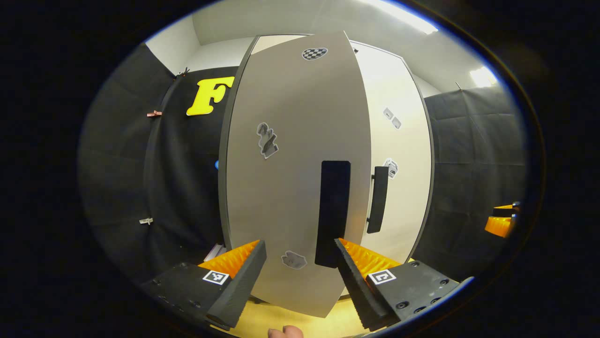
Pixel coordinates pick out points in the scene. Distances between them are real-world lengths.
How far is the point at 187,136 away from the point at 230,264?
921 millimetres

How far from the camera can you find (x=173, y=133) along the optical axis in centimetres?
65.3

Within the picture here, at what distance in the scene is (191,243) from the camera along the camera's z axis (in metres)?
0.701

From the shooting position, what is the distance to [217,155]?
2.495 ft

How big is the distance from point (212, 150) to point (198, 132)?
17.0 centimetres

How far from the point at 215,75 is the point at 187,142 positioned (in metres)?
0.590

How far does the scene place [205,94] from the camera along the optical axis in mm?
716

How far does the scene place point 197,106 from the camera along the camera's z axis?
705 millimetres

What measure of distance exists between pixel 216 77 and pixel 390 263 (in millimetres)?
1244

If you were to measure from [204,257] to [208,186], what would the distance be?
607 millimetres

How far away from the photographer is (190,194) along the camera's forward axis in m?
0.709

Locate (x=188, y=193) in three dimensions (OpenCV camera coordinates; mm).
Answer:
(-657, 149, 705)

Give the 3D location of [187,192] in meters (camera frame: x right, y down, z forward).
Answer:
(-0.659, 0.139, 0.704)

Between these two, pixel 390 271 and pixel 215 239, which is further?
pixel 215 239

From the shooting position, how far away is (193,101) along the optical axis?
693mm

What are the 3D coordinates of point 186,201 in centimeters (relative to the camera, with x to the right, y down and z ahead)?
(-67.3, 20.2, 70.0)

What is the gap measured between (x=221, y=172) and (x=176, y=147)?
721 mm

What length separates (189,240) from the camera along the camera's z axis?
2.278 feet

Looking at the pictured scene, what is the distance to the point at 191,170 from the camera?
71.2cm

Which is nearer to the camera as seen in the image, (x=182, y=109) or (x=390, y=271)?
(x=390, y=271)
